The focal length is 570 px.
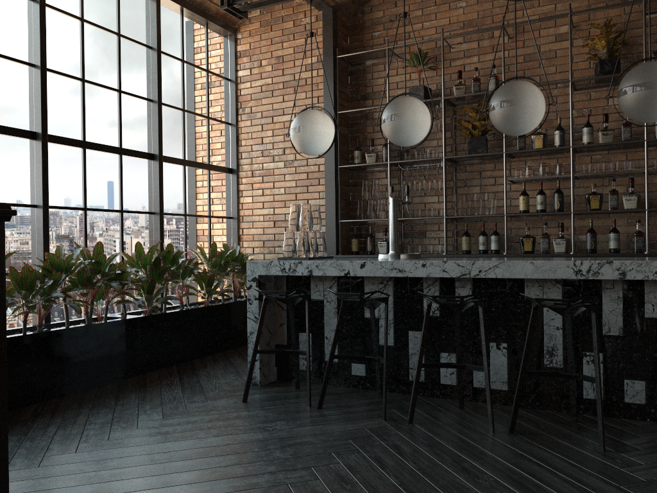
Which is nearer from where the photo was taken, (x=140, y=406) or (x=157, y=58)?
(x=140, y=406)

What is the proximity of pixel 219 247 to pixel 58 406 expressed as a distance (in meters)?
2.91

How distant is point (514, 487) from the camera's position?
7.64 ft

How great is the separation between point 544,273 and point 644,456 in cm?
102

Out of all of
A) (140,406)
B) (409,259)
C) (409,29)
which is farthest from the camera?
(409,29)

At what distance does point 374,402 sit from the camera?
3609mm

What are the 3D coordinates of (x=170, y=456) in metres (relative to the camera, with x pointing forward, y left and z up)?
(2.74, 0.76, -1.01)

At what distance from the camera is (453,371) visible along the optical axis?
143 inches

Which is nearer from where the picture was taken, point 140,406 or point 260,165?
point 140,406

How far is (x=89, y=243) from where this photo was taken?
15.7ft

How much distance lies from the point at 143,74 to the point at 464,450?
173 inches

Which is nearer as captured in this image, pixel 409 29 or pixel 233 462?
pixel 233 462

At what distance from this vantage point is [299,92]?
20.2 feet

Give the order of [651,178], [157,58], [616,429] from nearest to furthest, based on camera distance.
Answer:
1. [616,429]
2. [651,178]
3. [157,58]

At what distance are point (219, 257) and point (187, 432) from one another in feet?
8.47

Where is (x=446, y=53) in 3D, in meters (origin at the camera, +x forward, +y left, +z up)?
(5.82, -1.21, 1.97)

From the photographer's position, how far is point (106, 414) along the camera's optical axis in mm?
3445

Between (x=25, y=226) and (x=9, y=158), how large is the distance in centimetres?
51

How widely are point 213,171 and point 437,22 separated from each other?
283cm

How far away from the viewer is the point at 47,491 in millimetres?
2357

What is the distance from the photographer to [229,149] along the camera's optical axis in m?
6.51

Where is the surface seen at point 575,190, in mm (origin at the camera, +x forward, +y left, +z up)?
(5258, -2280, 513)

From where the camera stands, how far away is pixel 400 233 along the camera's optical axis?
19.6 ft
